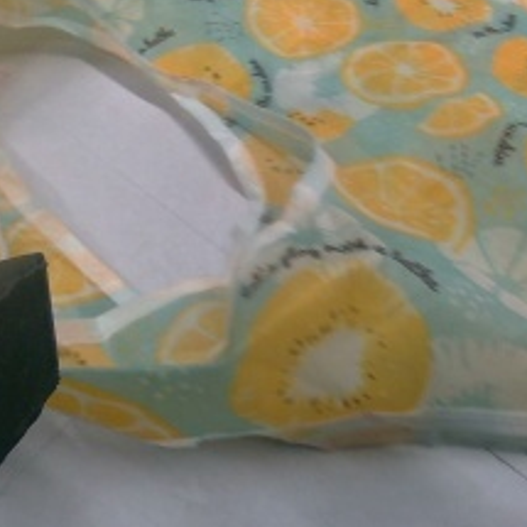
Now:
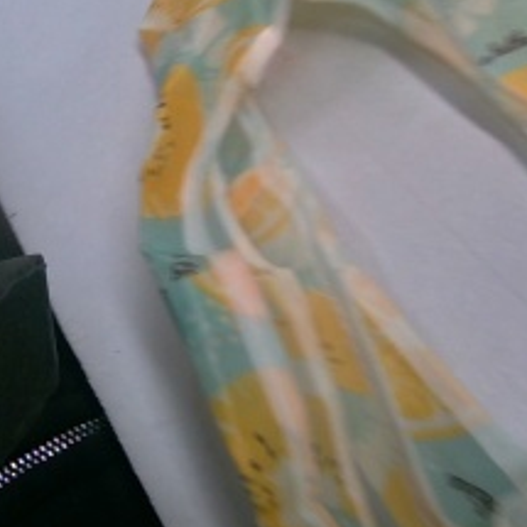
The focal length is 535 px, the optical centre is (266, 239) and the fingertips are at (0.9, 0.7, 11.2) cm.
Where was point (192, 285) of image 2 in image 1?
out of view
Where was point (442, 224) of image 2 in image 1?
[113, 170]
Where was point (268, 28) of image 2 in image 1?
out of view
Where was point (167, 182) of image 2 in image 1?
out of view
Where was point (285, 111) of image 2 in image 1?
[0, 112]
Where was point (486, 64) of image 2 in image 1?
[143, 54]
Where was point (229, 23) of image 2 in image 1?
out of view
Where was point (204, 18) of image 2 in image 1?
out of view
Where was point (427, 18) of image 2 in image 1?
[104, 29]
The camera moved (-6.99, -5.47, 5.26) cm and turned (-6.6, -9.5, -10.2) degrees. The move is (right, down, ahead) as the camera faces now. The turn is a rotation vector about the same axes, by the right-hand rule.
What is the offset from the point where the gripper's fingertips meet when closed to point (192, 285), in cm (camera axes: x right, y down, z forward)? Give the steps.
In image 1: out of view, so can't triangulate
Depth by eye ≈ 10.7 cm
Right of the camera = (x - centre x) * depth / focal length = (192 - 266) * 10.7 / 535 = -1.5 cm
Down from the camera = (y - centre y) * depth / focal length = (285 - 239) * 10.7 / 535 = 0.9 cm
From the fingertips = (right, down, depth) - fingertips = (-1.5, 0.9, 10.7) - (0.9, 0.7, 11.2) = (-2.4, 0.2, -0.5) cm
Between the fingers? maybe
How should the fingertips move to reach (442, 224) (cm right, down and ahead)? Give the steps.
In image 1: (113, 170)
Lens distortion: small
Without the rotation = (113, 170) rotated by (6.6, 9.5, 10.2) degrees = (222, 91)
Parallax in x = 222 - 442 = -220 px
Pixels from centre = 222 - 266 = -44 px
Depth = (focal length * move right - pixels from centre * move ahead) / parallax = (535 * (-6.99) - (-44) * 5.26) / (-220) = (-3739.65 - (-231.44)) / (-220) = -3508.21 / (-220) = 15.9 cm
Right of the camera = (x - centre x) * depth / focal length = (442 - 266) * 15.9 / 535 = 5.2 cm
Down from the camera = (y - centre y) * depth / focal length = (224 - 239) * 15.9 / 535 = -0.4 cm
From the fingertips = (right, down, depth) - fingertips = (5.2, -0.4, 15.9) - (0.9, 0.7, 11.2) = (4.3, -1.1, 4.7) cm
Between the fingers? no
